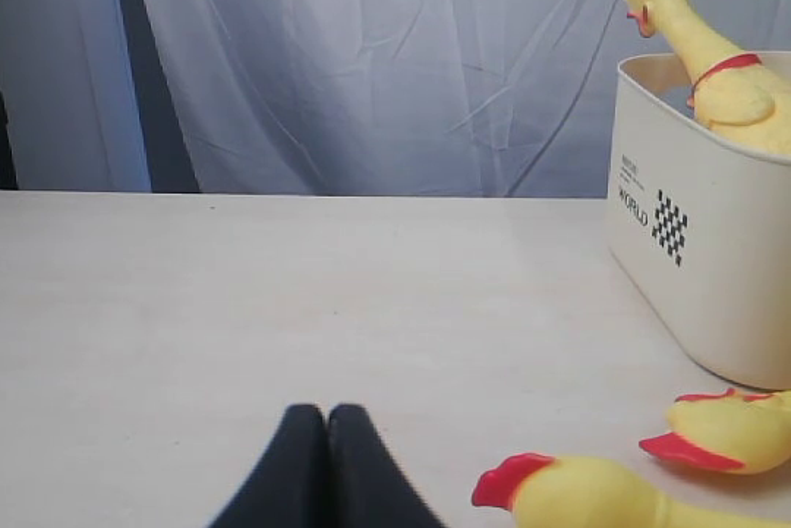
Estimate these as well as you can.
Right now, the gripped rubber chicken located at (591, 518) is 21.7 centimetres from the gripper tips.
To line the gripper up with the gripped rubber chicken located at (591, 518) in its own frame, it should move 10.7 centimetres to the right and 12.8 centimetres down.
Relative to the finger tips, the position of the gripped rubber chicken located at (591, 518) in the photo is lower.
